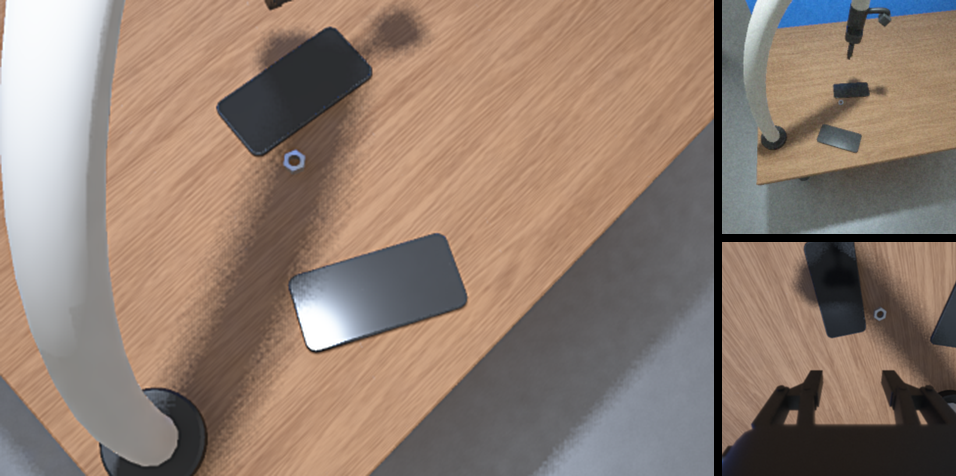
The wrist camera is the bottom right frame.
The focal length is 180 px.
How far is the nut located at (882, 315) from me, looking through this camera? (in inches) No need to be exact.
~13 inches.
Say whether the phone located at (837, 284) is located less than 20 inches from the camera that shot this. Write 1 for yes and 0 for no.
1
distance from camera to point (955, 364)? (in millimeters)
~377 millimeters.
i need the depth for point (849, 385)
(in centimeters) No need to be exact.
~40 centimeters.
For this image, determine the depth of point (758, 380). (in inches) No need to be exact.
~15 inches.
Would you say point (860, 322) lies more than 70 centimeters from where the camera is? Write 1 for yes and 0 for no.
0
